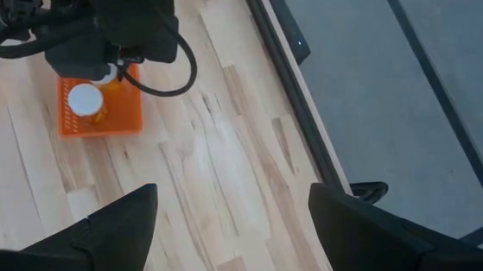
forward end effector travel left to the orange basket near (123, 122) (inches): 13.4
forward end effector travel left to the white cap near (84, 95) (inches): 11.4
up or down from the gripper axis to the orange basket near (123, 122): down
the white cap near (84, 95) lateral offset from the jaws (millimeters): left by 181
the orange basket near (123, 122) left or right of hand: left
